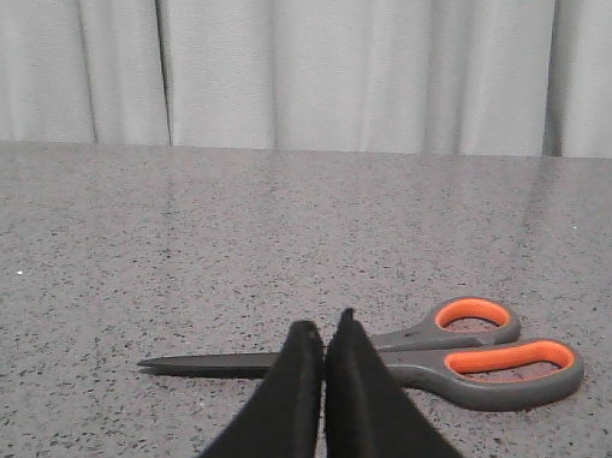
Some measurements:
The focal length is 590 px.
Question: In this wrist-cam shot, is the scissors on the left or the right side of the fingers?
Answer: right

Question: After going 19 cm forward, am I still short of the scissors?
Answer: nope

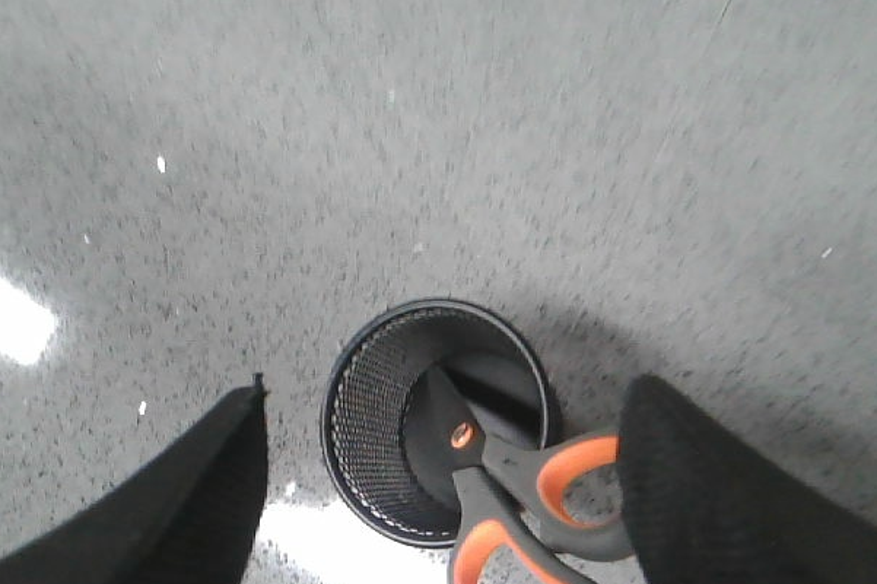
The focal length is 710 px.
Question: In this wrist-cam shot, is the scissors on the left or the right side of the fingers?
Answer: right

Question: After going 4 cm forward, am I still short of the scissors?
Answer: yep

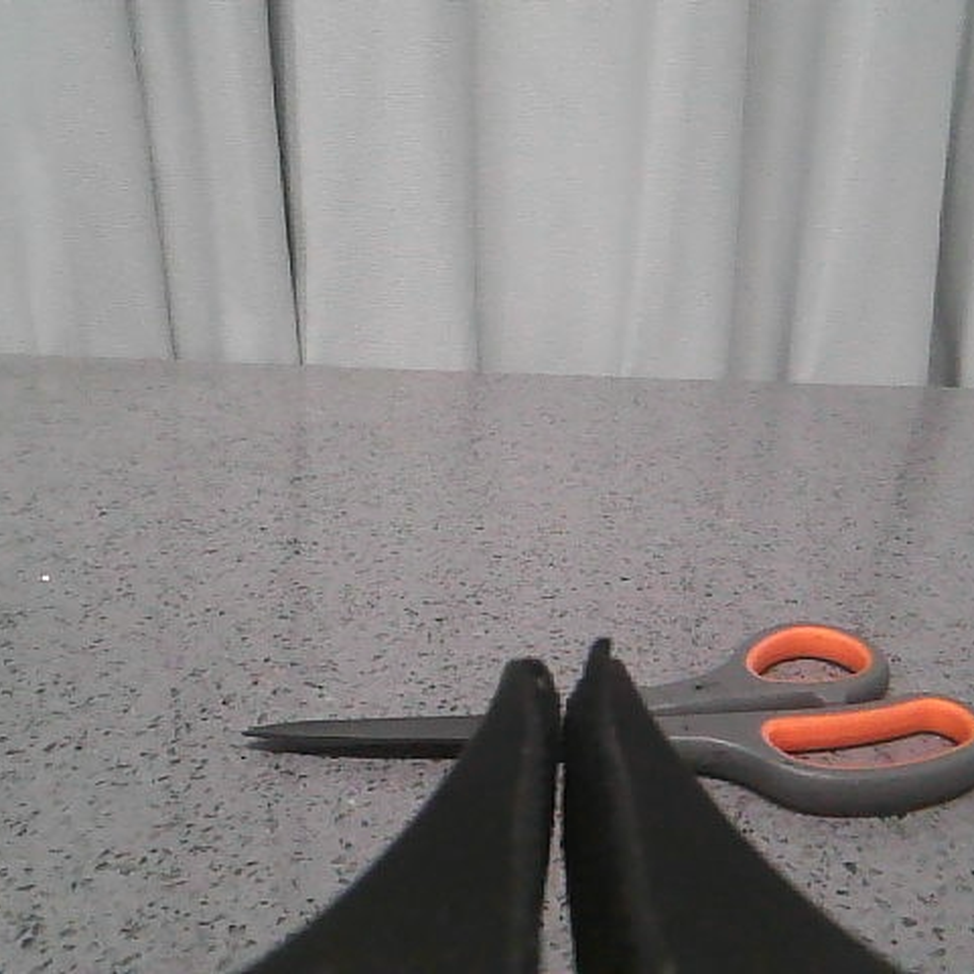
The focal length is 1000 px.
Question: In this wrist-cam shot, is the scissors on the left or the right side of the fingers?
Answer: right

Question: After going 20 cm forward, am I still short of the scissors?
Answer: nope

